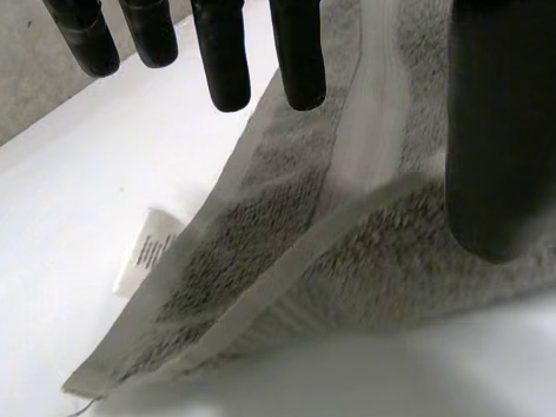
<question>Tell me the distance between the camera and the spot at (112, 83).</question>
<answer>Approximately 0.575 m.</answer>
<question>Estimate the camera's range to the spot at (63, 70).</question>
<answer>Approximately 0.620 m.</answer>
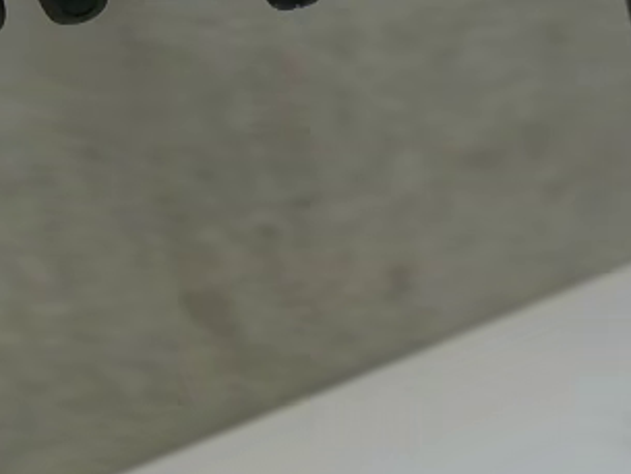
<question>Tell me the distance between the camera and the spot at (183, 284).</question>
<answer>Approximately 0.668 m.</answer>
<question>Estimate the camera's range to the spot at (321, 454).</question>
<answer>Approximately 0.596 m.</answer>
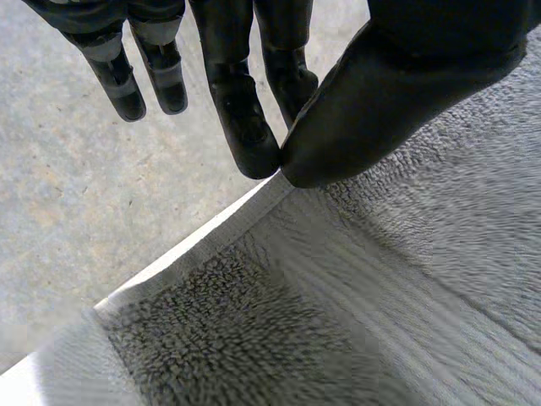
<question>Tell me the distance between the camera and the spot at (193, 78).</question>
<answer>Approximately 0.548 m.</answer>
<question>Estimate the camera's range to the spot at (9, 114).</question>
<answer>Approximately 0.437 m.</answer>
